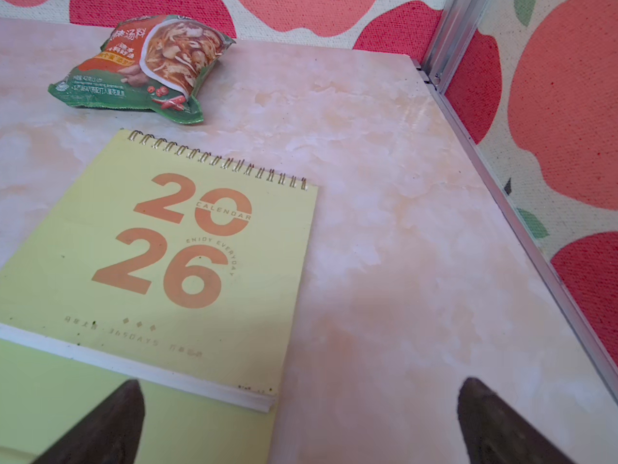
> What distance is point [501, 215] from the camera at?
It's roughly 0.289 metres from the lens.
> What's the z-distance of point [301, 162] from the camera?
Somewhere near 0.266 metres.
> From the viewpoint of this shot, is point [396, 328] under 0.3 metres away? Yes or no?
yes
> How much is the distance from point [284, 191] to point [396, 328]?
They're about 0.117 metres apart.
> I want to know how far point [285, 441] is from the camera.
Looks like 0.159 metres.
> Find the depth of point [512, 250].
Roughly 0.266 metres.
